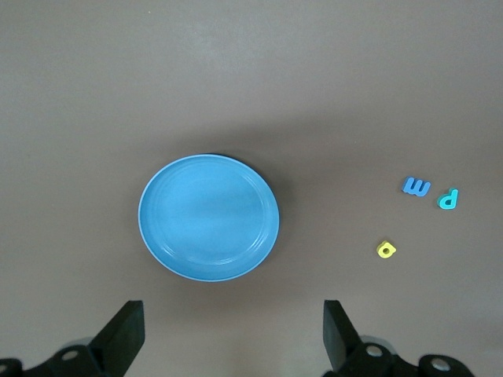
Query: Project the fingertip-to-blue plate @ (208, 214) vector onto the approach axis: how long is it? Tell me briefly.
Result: The blue plate: 28 cm.
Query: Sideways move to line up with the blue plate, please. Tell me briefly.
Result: My estimate is 6 cm to the left.
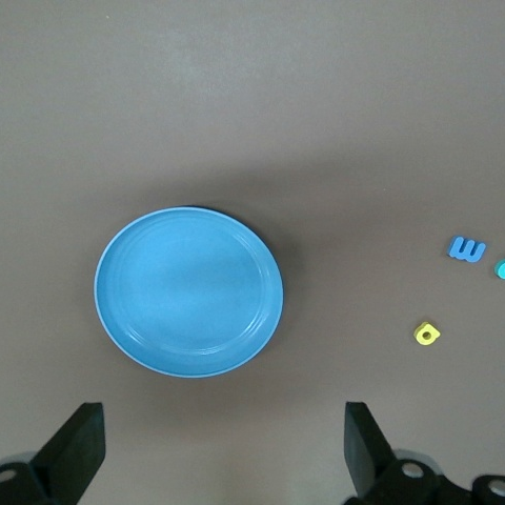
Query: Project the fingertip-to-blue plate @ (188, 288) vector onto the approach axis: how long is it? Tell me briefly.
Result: The blue plate: 28 cm.
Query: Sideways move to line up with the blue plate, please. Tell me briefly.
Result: My estimate is 6 cm to the left.
